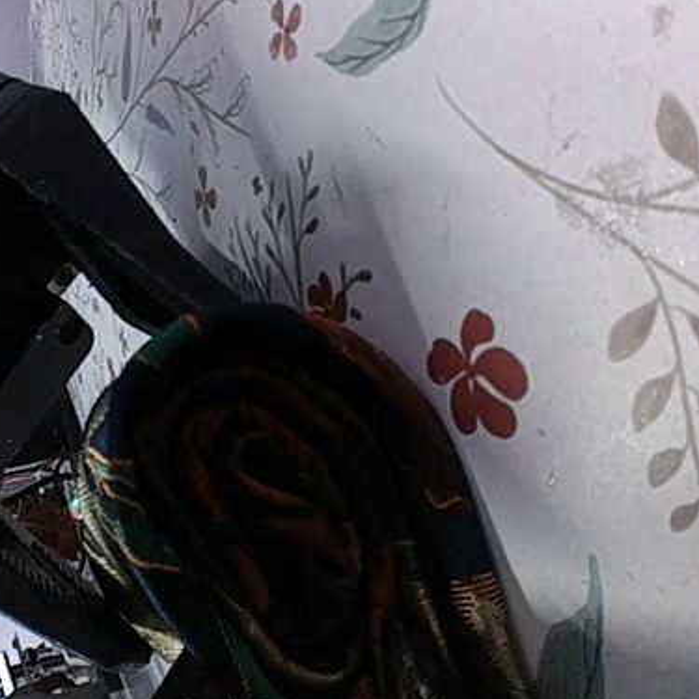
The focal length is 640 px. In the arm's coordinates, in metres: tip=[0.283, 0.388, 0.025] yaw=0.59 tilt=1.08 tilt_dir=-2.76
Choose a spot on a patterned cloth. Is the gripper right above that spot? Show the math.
Patterned cloth: pixel (284, 498)
Going straight down, the gripper lands at: (394, 606)
Error right in the image ≈ -0.003 m
Error up in the image ≈ 0.026 m
Image right, in the arm's axes = (cos(yaw), sin(yaw)) = (cos(0.59), sin(0.59)) = (0.831, 0.556)
Image up, in the arm's axes = (-sin(yaw), cos(yaw)) = (-0.556, 0.831)
Move = error right × image right + error up × image up = -0.003 × (0.831, 0.556) + 0.026 × (-0.556, 0.831) = (-0.017, 0.020) m
Goal = tip + move = (0.283, 0.388) + (-0.017, 0.020) = (0.266, 0.408) m
Length of the move = √((-0.017)² + 0.020²) = 0.026 m
Lined up (within 0.02 m)? 0.026 ≥ 0.02, so no
